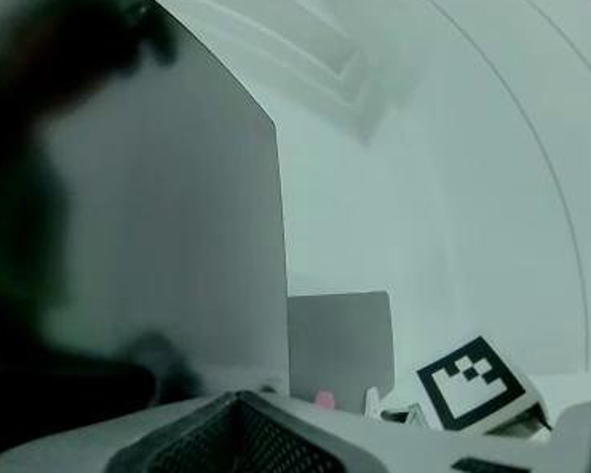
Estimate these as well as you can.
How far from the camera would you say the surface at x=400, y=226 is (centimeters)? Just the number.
83.9
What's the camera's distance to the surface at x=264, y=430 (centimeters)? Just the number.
7.5
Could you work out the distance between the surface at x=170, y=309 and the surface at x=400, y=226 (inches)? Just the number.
33.3
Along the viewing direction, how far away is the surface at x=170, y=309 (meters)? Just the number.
0.111
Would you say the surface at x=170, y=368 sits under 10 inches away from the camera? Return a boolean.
True
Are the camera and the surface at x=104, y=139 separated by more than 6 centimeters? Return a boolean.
True
